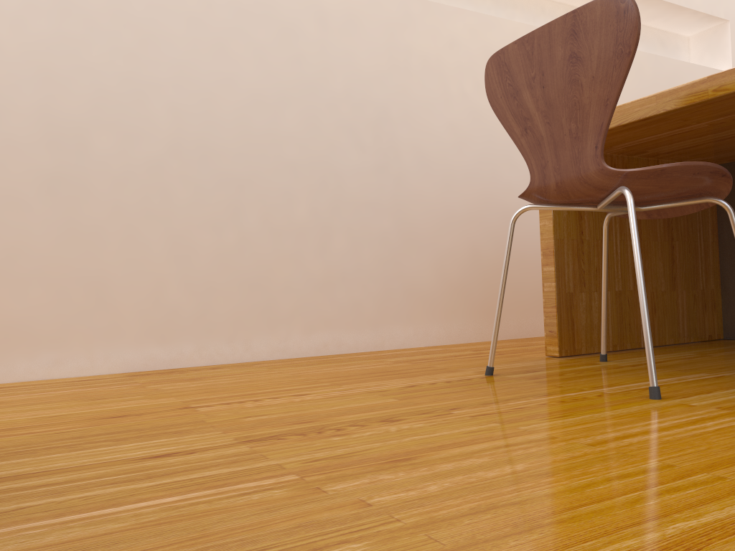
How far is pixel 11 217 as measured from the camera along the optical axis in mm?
1576

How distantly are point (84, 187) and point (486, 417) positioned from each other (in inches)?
49.2

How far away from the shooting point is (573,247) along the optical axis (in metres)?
1.71

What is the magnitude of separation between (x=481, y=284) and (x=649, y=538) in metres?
1.85

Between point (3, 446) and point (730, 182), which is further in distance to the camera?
point (730, 182)

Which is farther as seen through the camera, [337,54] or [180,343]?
[337,54]

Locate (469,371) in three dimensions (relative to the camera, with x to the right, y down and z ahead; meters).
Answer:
(0.23, 0.22, 1.47)

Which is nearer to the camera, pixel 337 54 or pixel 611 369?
pixel 611 369

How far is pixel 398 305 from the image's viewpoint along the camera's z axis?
2.12 meters

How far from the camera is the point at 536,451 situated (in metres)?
0.72

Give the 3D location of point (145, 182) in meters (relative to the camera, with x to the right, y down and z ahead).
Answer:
(-0.61, -0.25, 1.74)

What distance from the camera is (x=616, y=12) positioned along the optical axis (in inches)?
42.8

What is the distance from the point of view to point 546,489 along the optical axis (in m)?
0.59

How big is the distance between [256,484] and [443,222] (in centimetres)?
168

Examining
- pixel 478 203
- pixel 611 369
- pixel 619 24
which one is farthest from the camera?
pixel 478 203

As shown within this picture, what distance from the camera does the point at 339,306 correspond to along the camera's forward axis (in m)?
2.01

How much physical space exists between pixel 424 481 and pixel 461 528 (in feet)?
0.42

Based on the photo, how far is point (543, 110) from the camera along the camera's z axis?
4.08ft

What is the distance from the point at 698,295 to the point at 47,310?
1.87 m

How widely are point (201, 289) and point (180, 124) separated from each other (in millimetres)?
468

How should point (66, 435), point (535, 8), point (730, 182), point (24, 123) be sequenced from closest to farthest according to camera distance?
point (66, 435) → point (730, 182) → point (24, 123) → point (535, 8)

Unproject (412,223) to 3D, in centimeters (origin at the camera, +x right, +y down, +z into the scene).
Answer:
(15, -18, 216)

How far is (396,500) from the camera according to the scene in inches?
22.4
